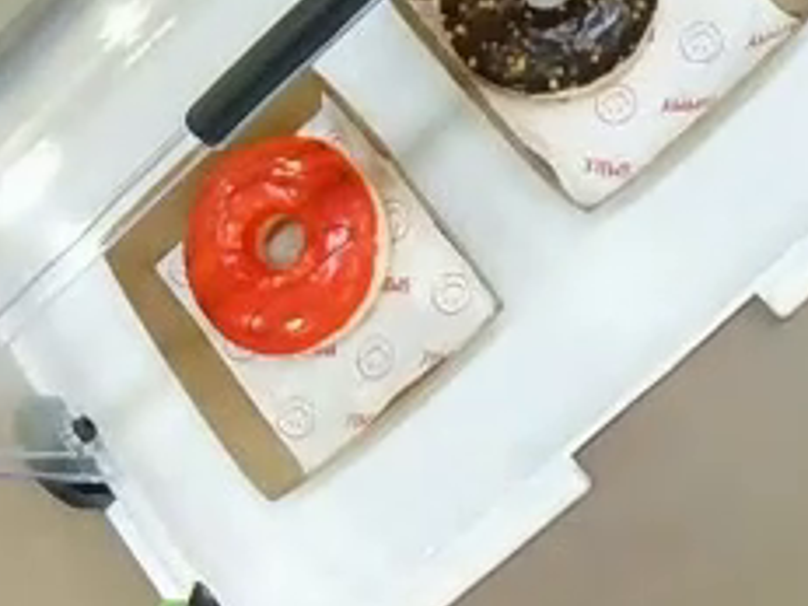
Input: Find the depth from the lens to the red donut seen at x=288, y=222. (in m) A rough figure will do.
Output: 0.55 m
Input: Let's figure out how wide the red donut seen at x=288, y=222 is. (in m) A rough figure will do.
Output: 0.09 m
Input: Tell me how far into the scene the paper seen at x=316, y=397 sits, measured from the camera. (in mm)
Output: 545 mm
